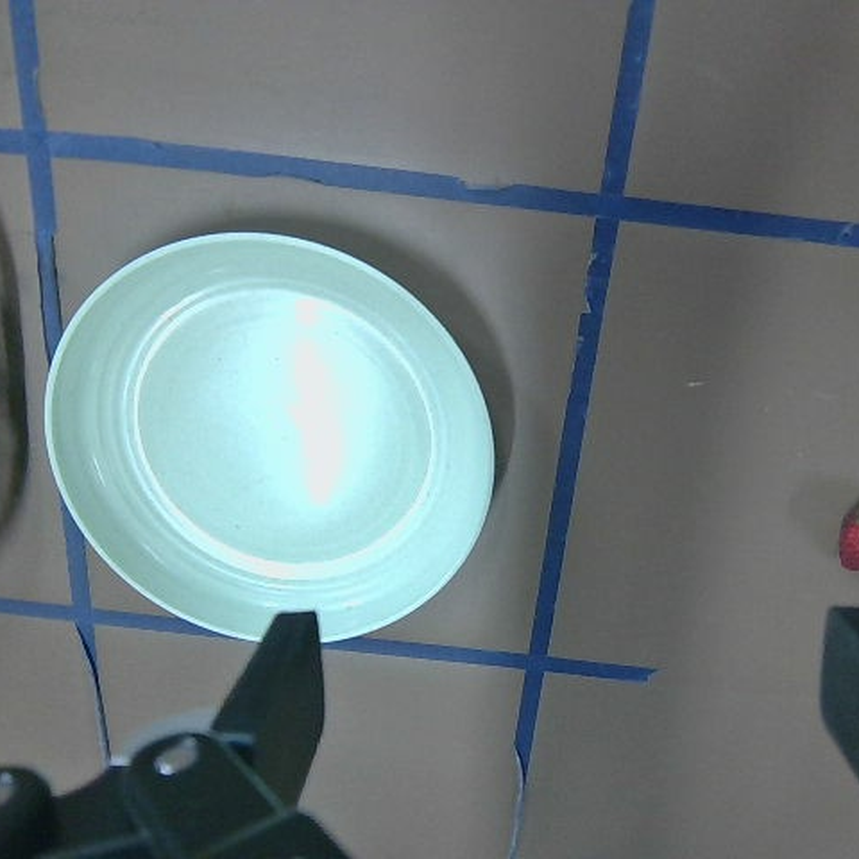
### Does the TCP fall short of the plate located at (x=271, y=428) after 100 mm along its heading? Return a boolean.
True

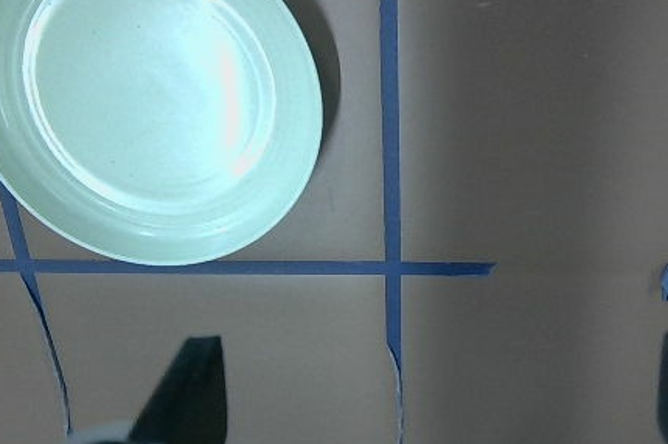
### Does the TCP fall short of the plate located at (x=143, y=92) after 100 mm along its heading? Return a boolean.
True

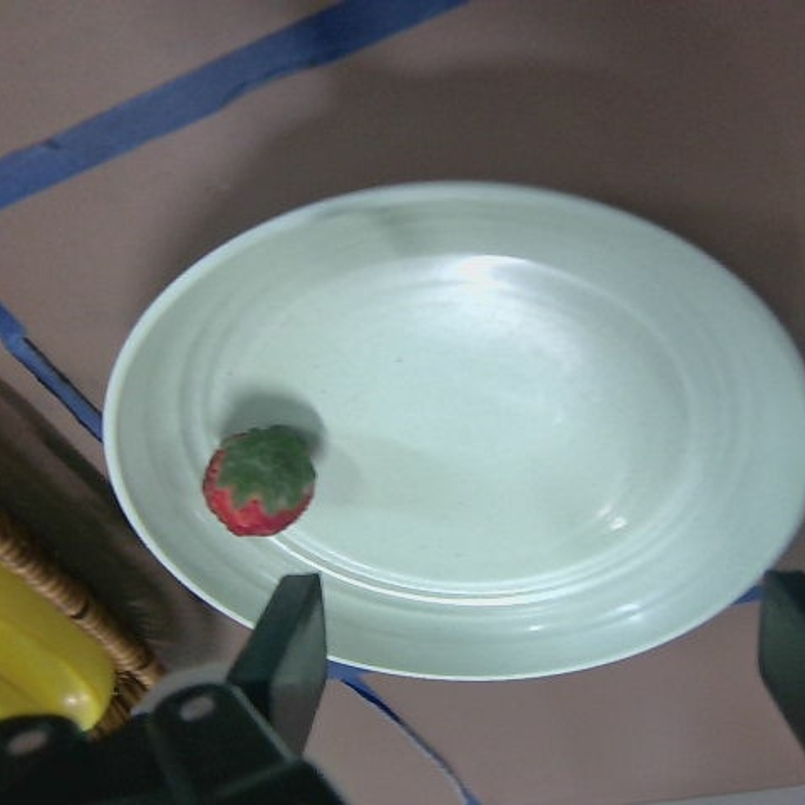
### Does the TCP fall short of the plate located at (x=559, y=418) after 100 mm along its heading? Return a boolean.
False

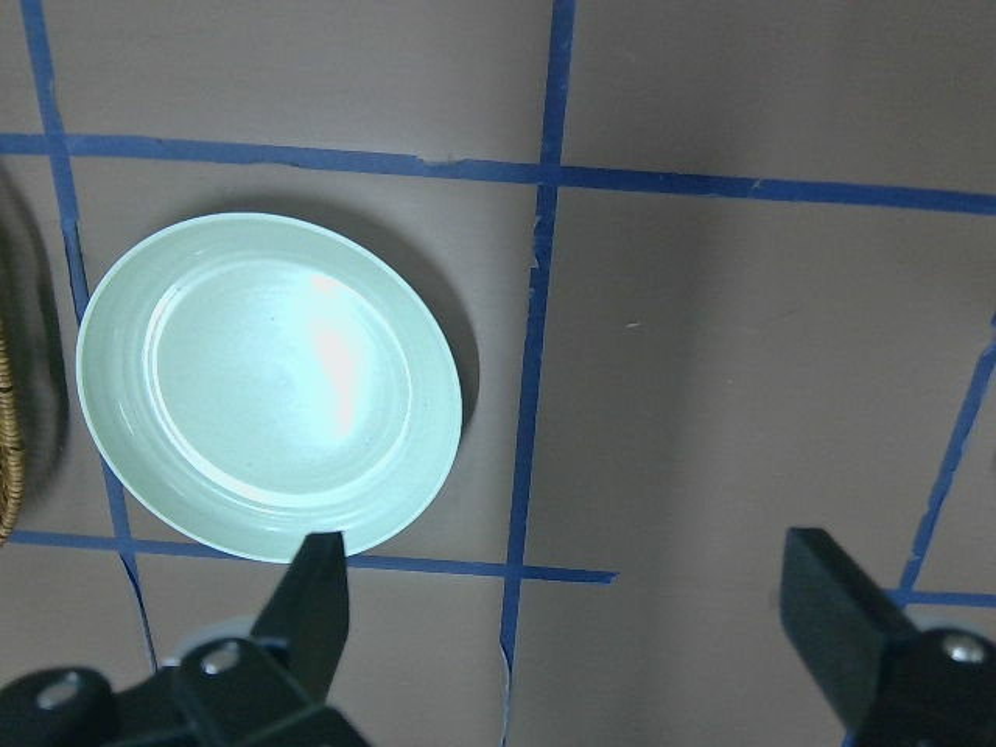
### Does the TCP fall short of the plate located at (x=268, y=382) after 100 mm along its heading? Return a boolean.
True

